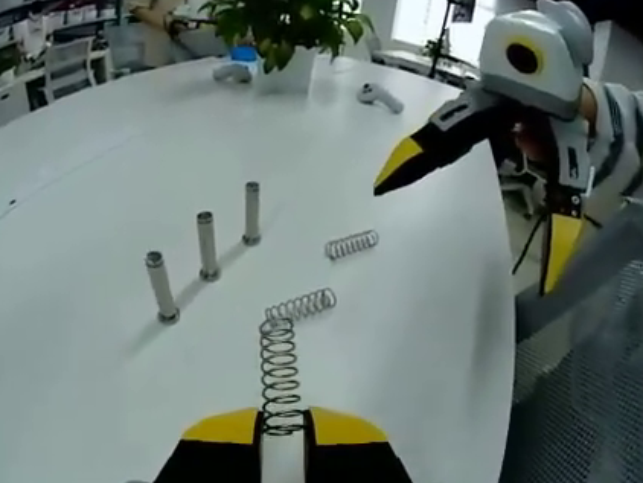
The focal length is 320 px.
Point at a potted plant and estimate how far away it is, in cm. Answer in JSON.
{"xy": [297, 19], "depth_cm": 55.9}
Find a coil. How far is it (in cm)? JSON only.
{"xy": [308, 305], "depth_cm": 24.1}
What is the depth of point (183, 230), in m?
0.30
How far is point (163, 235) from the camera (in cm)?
28.9
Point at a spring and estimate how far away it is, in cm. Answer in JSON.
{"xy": [358, 241], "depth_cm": 29.3}
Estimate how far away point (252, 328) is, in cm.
22.4
